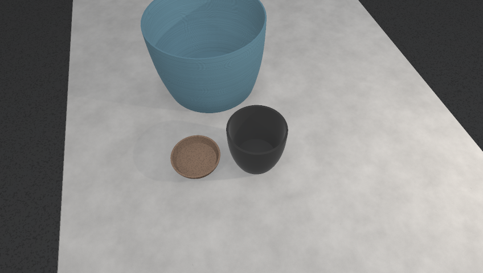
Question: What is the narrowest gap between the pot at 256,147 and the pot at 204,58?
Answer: 62 mm.

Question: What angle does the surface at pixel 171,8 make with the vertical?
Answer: 2°.

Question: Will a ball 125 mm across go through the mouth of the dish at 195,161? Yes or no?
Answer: No.

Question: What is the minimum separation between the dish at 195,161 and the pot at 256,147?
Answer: 22 mm.

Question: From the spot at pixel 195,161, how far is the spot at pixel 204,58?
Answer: 201 mm.

